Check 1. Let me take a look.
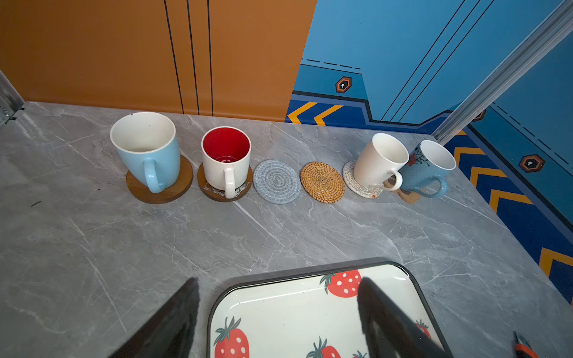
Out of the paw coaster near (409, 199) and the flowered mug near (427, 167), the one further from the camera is the paw coaster.
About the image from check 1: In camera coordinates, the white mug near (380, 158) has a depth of 15.8 inches.
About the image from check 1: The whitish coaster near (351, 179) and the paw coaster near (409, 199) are 6.0 inches apart.
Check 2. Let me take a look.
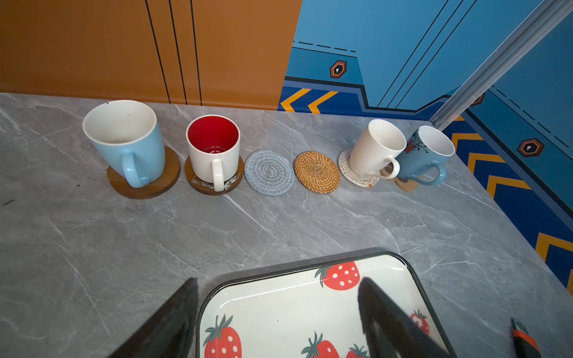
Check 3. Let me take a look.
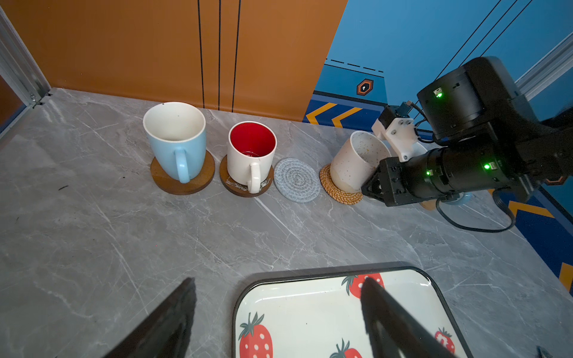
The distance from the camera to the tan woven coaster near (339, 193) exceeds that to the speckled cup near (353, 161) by 2.7 inches.
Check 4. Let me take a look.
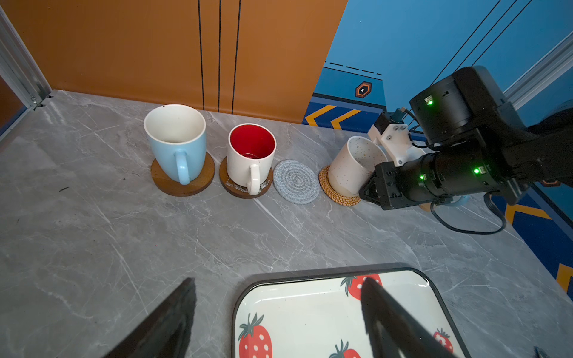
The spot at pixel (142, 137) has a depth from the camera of 16.2 inches.
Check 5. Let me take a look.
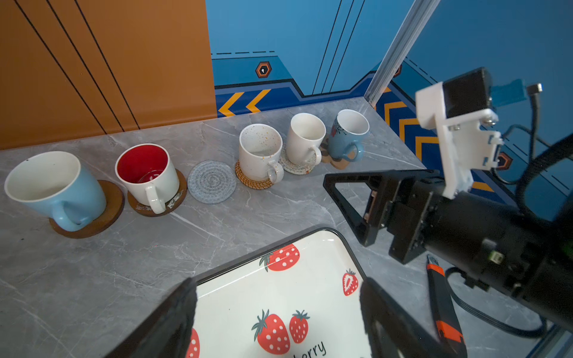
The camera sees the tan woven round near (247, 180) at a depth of 18.5 inches.
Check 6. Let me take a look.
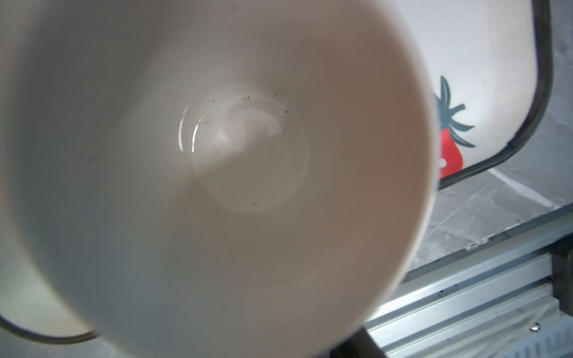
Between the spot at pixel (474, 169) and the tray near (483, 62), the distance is 2.5 inches.
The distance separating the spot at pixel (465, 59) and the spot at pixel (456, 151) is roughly 2.1 inches.
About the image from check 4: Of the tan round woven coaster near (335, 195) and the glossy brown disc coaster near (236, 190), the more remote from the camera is the tan round woven coaster.
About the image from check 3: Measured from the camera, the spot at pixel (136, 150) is 15.1 inches away.
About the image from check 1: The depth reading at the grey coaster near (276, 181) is 17.0 inches.
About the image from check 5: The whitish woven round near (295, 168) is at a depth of 20.1 inches.
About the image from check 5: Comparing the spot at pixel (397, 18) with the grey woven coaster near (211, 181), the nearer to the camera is the grey woven coaster near (211, 181).
